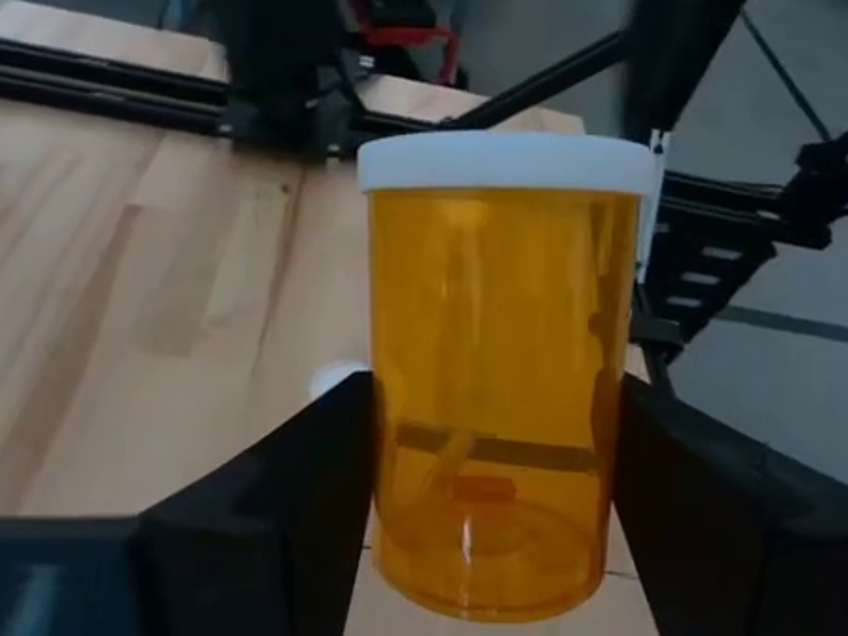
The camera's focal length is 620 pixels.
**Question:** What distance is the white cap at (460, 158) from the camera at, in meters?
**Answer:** Approximately 0.08 m.

